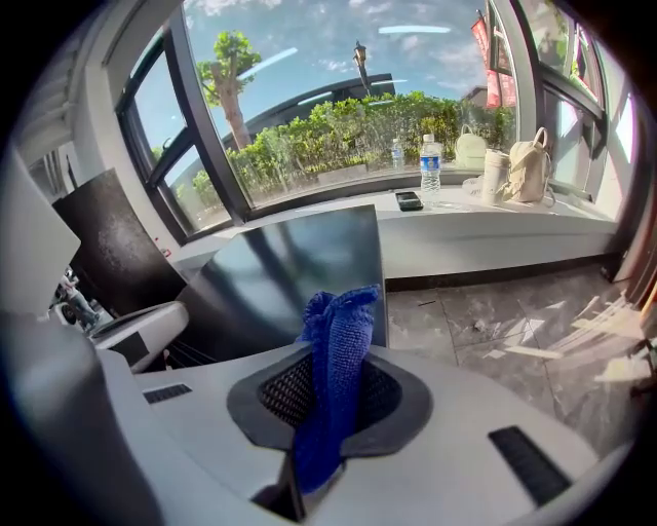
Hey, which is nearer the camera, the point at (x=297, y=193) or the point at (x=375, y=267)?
point at (x=375, y=267)
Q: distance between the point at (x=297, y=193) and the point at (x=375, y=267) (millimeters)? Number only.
810
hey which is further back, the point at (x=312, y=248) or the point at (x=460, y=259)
point at (x=460, y=259)
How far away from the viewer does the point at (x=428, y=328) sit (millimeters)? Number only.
544
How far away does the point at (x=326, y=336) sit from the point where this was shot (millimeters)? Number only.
82
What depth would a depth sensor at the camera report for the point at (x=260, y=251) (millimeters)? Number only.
308
